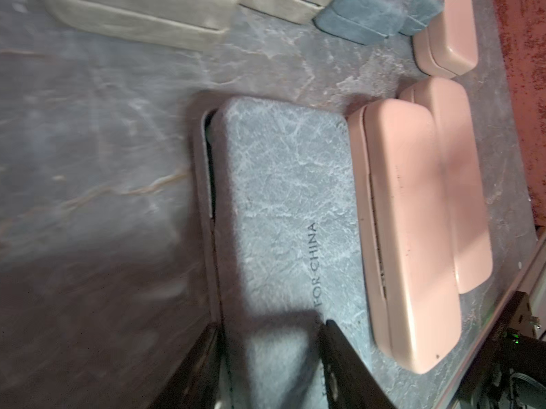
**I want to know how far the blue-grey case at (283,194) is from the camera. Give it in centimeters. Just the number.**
9.2

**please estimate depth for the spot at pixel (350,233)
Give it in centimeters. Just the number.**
11.0

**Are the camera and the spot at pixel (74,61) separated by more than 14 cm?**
Nope.

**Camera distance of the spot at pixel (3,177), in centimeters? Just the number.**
7.6

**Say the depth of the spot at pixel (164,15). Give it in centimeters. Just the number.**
8.8

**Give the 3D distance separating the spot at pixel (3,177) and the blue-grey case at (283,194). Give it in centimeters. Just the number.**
9.6

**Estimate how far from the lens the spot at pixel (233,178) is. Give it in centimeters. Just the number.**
8.2

